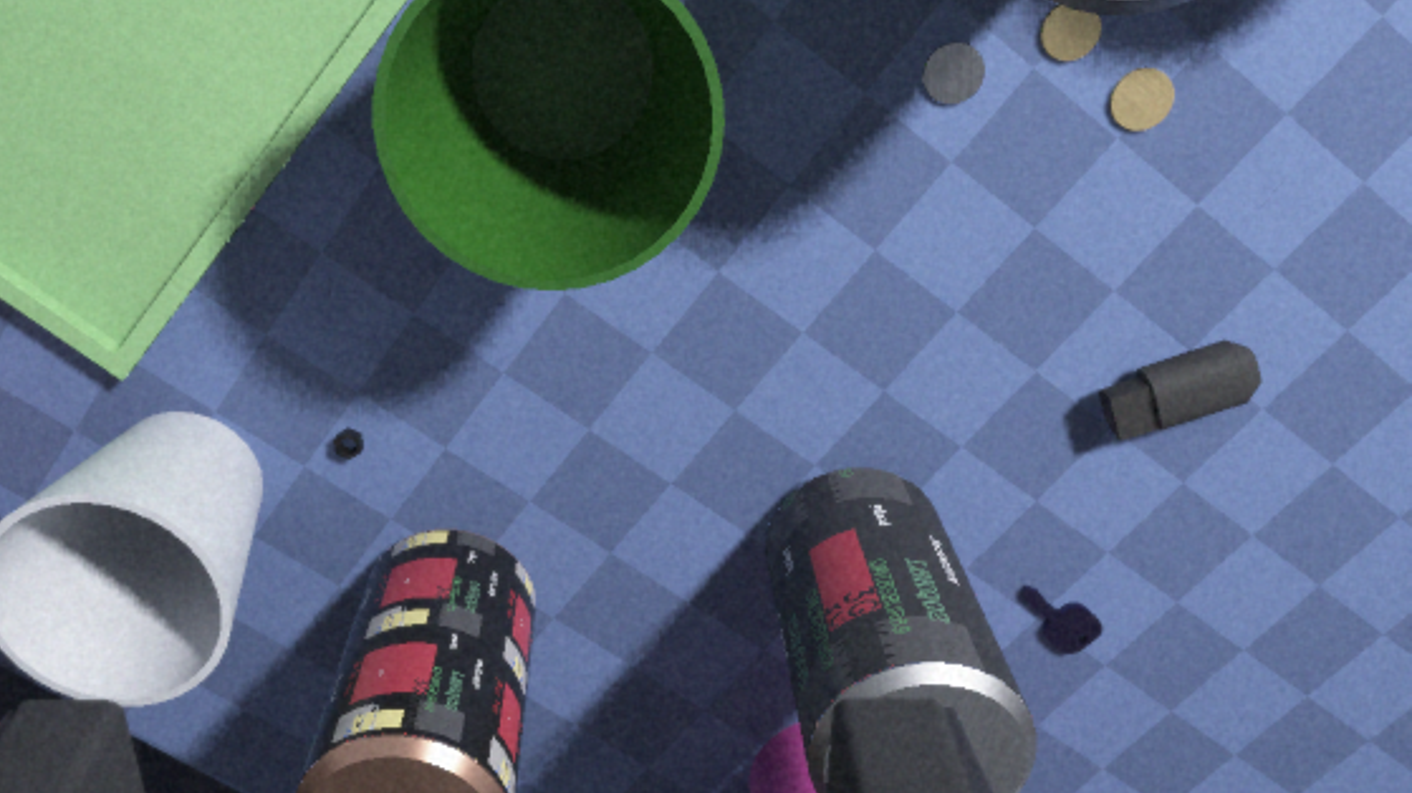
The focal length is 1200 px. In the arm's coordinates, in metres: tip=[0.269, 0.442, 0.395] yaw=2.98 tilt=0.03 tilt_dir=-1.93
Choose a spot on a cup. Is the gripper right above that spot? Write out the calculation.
Cup: at (549, 114)
Spot straight below the gripper: (580, 124)
Offset right in the picture ≈ -0.010 m
Offset up in the picture ≈ 0.002 m
Picture right, in the arm's axes = (cos(yaw), sin(yaw)) = (cos(2.98), sin(2.98)) = (-0.987, 0.161)
Picture up, in the arm's axes = (-sin(yaw), cos(yaw)) = (-0.161, -0.987)
Move = offset right × picture right + offset up × picture up = -0.010 × (-0.987, 0.161) + 0.002 × (-0.161, -0.987) = (0.010, -0.004) m
Goal = tip + move = (0.269, 0.442) + (0.010, -0.004) = (0.279, 0.438) m
Distance to move = √(0.010² + (-0.004)²) = 0.011 m
Lined up (within 0.02 m)? 0.011 < 0.02, so yes
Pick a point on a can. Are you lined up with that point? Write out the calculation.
Can: at (887, 620)
Spot straight below the gripper: (580, 124)
Offset right in the picture ≈ 0.090 m
Offset up in the picture ≈ -0.129 m
Picture right, in the arm's axes = (cos(yaw), sin(yaw)) = (cos(2.98), sin(2.98)) = (-0.987, 0.161)
Picture up, in the arm's axes = (-sin(yaw), cos(yaw)) = (-0.161, -0.987)
Move = offset right × picture right + offset up × picture up = 0.090 × (-0.987, 0.161) + (-0.129) × (-0.161, -0.987) = (-0.068, 0.142) m
Goal = tip + move = (0.269, 0.442) + (-0.068, 0.142) = (0.201, 0.584) m
Distance to move = √((-0.068)² + 0.142²) = 0.157 m
Lined up (within 0.02 m)? 0.157 ≥ 0.02, so no
